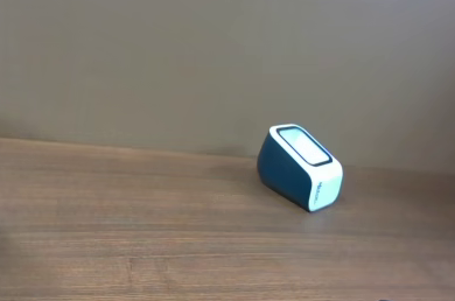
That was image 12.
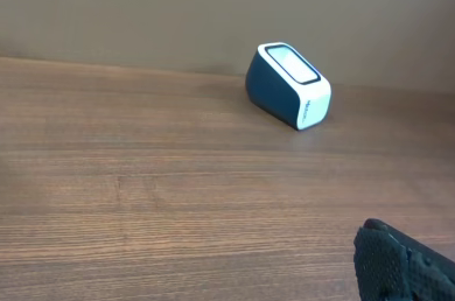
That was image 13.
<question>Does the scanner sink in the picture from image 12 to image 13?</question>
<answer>no</answer>
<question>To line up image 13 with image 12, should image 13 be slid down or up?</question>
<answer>down</answer>
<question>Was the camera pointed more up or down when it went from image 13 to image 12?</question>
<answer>up</answer>
